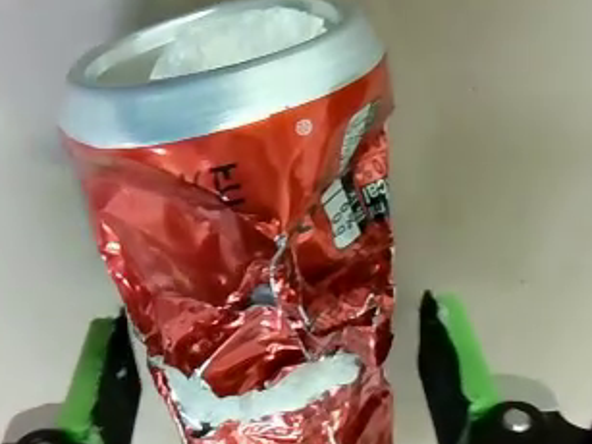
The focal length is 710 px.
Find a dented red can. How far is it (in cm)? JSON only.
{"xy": [242, 278], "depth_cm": 10.9}
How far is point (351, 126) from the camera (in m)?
0.105
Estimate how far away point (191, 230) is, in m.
0.106
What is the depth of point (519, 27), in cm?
12.6
